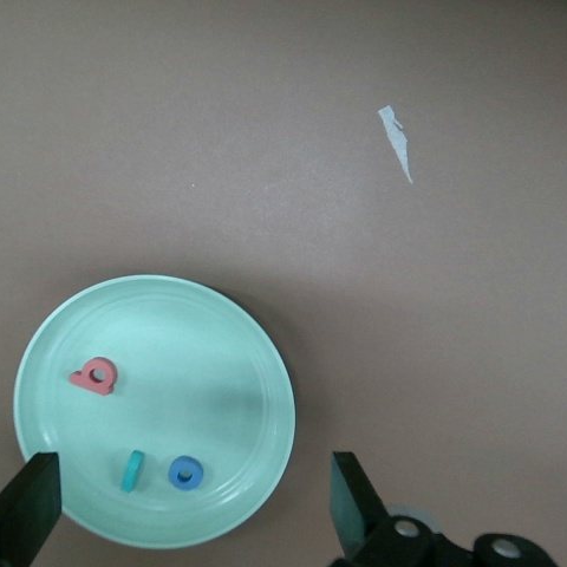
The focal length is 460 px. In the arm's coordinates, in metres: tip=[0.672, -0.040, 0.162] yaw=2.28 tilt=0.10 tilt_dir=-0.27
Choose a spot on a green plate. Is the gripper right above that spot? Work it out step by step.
Green plate: pixel (202, 392)
Going straight down, the gripper lands at: (229, 342)
Error right in the picture ≈ -0.021 m
Error up in the picture ≈ -0.038 m
Picture right, in the arm's axes = (cos(yaw), sin(yaw)) = (cos(2.28), sin(2.28)) = (-0.651, 0.759)
Picture up, in the arm's axes = (-sin(yaw), cos(yaw)) = (-0.759, -0.651)
Move = error right × picture right + error up × picture up = -0.021 × (-0.651, 0.759) + (-0.038) × (-0.759, -0.651) = (0.043, 0.009) m
Goal = tip + move = (0.672, -0.040) + (0.043, 0.009) = (0.715, -0.031) m
Distance to move = √(0.043² + 0.009²) = 0.044 m
Lined up (within 0.02 m)? 0.044 ≥ 0.02, so no
